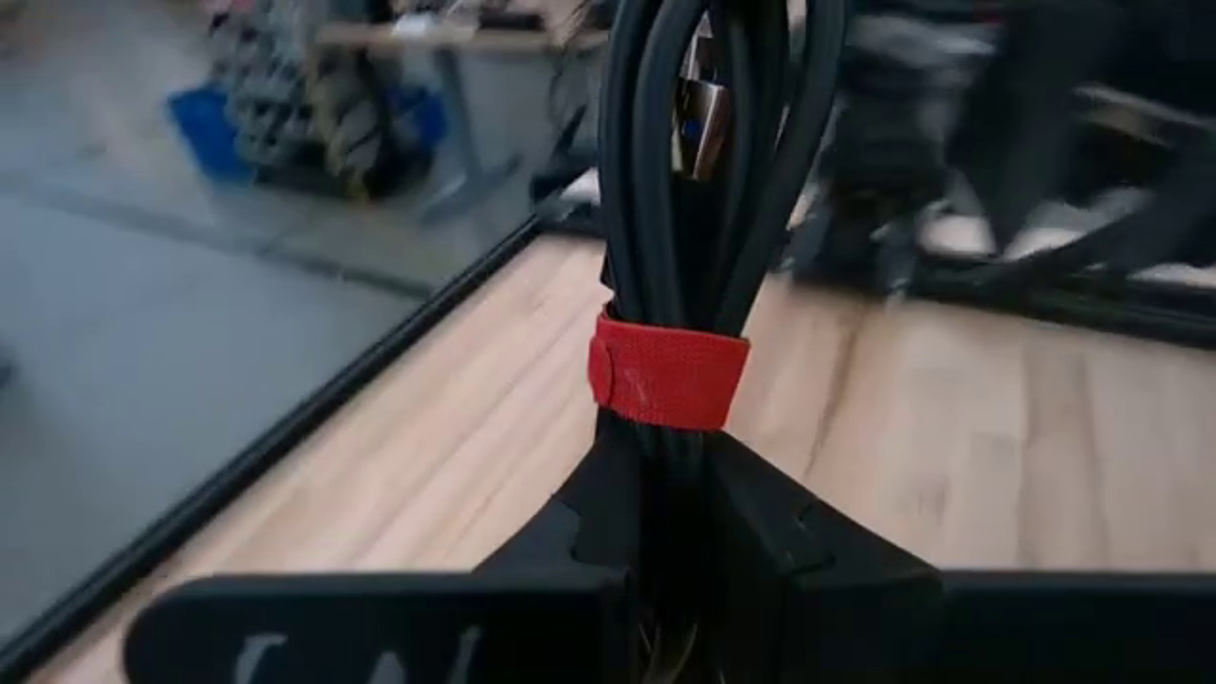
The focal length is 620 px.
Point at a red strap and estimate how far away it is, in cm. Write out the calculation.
Position in the image: (665, 371)
Edges: (589, 361), (735, 389)
Span in the image = √((735 − 589)² + (389 − 361)²) = 149 px
Physical span ≈ 2.2 cm
Depth = focal length × physical span / span in the image = 620 × 2.2 / 149 = 9.2 cm
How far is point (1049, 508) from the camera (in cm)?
40.9
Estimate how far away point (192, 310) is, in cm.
237.5
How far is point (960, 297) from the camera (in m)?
0.583
